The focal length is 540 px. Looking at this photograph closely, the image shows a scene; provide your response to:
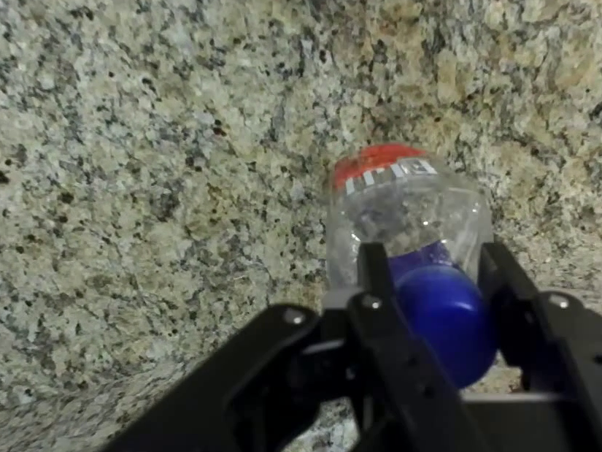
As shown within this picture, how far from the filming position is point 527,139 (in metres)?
0.32

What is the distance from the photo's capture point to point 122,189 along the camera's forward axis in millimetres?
345

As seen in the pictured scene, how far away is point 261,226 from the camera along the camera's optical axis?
348 mm

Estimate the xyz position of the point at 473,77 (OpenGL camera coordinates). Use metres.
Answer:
(0.102, 0.087, -0.310)

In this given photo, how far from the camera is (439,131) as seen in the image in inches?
12.64

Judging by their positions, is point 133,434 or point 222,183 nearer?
point 133,434

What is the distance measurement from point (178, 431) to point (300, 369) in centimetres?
3.4

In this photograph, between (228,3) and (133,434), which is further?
(228,3)

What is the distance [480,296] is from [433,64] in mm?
201

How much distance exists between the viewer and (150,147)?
13.18 inches

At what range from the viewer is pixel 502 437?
0.09 meters

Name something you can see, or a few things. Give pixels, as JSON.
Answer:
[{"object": "clear bottle", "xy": [411, 211]}]

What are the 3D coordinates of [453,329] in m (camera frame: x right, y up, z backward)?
(0.041, -0.028, -0.140)

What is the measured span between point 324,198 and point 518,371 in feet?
0.51

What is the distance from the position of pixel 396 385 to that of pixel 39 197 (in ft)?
1.04

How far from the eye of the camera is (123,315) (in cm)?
37.4

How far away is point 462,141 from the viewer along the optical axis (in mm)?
322

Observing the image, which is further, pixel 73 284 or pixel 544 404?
pixel 73 284
